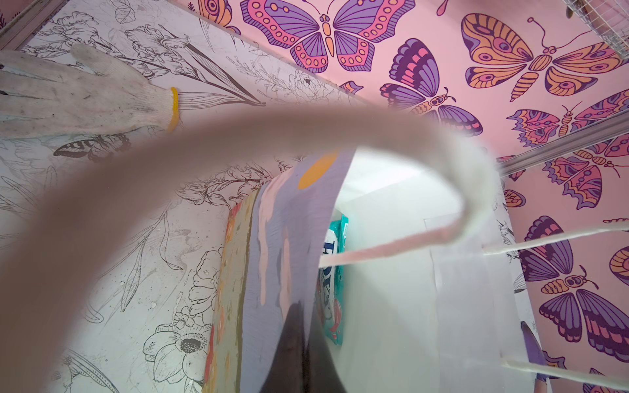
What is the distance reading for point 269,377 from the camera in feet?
0.20

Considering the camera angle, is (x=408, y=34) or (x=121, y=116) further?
(x=408, y=34)

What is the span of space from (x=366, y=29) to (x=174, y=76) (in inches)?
15.18

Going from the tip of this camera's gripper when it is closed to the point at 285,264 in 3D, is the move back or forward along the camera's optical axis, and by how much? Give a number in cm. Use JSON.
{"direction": "forward", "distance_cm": 2.1}

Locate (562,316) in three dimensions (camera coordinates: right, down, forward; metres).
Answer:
(0.656, 0.293, 0.556)

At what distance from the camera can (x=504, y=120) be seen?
600 millimetres

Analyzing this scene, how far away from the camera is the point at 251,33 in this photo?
19.56 inches

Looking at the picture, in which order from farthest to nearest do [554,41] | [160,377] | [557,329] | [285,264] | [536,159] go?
[536,159] → [557,329] → [554,41] → [160,377] → [285,264]

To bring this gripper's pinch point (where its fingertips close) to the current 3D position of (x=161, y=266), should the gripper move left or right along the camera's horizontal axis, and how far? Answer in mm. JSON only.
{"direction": "left", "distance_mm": 185}

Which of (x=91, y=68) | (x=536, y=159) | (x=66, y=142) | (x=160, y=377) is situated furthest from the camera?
(x=536, y=159)

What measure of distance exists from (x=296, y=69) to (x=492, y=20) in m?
0.39

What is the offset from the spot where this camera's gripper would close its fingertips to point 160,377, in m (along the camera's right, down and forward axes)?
(-0.164, 0.152, 0.163)

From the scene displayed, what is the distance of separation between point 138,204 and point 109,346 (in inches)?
6.18

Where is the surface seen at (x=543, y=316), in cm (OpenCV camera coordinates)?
(64.0, 30.9, 58.5)

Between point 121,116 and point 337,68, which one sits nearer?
point 121,116

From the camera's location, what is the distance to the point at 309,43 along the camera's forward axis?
1.629 feet

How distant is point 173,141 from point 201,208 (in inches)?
4.42

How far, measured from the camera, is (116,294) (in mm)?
266

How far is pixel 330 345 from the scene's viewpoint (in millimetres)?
242

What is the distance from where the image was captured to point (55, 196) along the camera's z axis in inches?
10.74

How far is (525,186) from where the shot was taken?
69.8 cm

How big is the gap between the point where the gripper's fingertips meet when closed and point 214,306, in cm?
25.5

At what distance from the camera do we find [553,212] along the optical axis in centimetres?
62.2

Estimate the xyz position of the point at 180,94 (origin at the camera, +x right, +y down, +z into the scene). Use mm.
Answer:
(-208, -156, 380)

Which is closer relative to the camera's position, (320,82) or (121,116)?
(121,116)

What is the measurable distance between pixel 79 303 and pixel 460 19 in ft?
2.38

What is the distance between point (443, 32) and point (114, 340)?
70.7cm
